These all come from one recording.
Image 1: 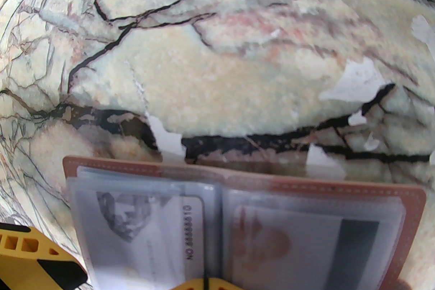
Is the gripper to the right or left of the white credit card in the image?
Right.
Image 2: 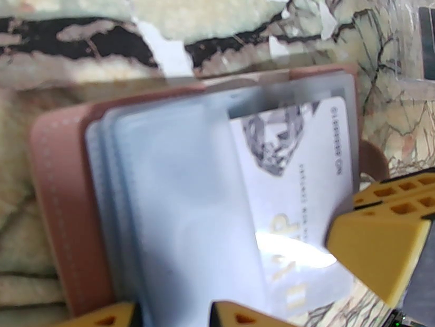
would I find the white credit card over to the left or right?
Right.
